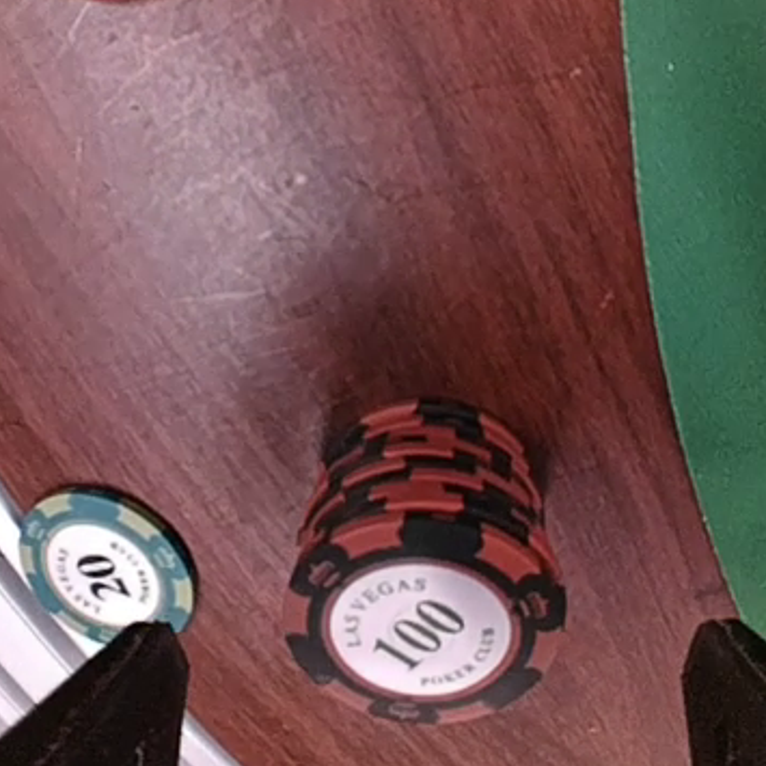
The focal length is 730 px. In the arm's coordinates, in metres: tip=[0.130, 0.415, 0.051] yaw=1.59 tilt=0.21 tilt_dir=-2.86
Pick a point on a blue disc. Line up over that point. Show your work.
Blue disc: pixel (102, 562)
Spot straight below the gripper: (435, 658)
Offset right in the picture ≈ -0.068 m
Offset up in the picture ≈ -0.009 m (measured in the arm's xy plane; from this camera angle, the point appears above the landing spot)
Picture right, in the arm's axes = (cos(yaw), sin(yaw)) = (cos(1.59), sin(1.59)) = (-0.019, 1.000)
Picture up, in the arm's axes = (-sin(yaw), cos(yaw)) = (-1.000, -0.019)
Move = offset right * picture right + offset up * picture up = -0.068 * (-0.019, 1.000) + (-0.009) * (-1.000, -0.019) = (0.010, -0.068) m
Target = tip + move = (0.130, 0.415) + (0.010, -0.068) = (0.140, 0.347) m
Distance to move = sqrt(0.010^2 + (-0.068)^2) = 0.069 m
Already lined up (within 0.02 m)? 0.069 >= 0.02, so no
